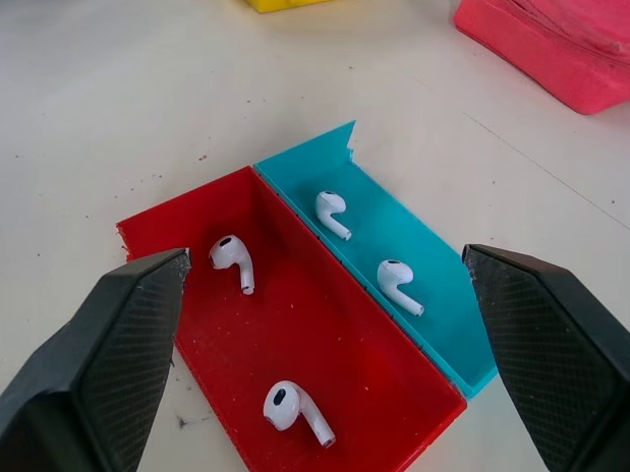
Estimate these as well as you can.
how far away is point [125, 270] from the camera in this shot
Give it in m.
~0.080 metres.
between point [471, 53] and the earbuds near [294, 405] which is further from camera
Point [471, 53].
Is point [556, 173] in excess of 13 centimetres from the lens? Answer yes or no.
Yes.
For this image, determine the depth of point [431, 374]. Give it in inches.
~6.3 inches.
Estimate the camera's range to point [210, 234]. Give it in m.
~0.222 metres.
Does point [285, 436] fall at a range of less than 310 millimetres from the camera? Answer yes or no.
Yes.
